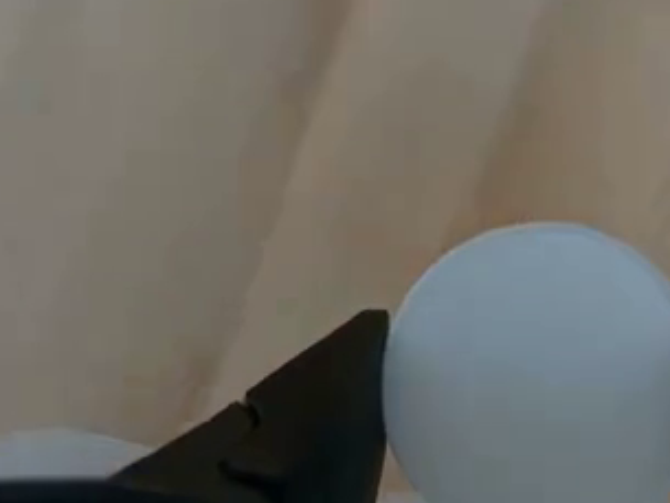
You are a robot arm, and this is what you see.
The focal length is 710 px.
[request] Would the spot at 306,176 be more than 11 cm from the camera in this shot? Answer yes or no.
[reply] yes
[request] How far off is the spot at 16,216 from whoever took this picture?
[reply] Roughly 20.7 cm.
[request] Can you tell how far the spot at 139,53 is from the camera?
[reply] Depth: 19.6 cm.
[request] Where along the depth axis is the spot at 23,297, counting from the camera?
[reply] Somewhere near 21.0 cm.
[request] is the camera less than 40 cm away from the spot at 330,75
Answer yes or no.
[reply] yes
